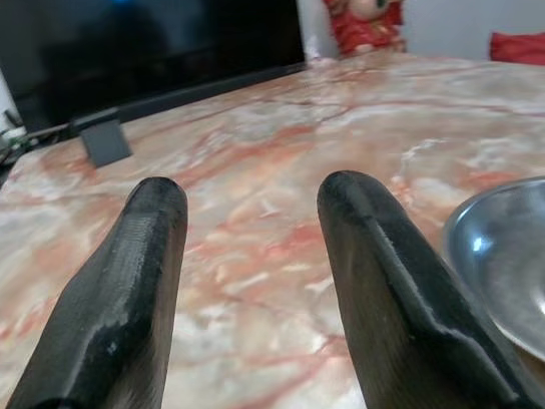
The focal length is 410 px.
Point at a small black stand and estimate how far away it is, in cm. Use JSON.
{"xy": [98, 128], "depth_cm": 65.0}
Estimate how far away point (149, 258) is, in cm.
6.9
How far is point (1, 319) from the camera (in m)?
0.351
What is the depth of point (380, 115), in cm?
58.8
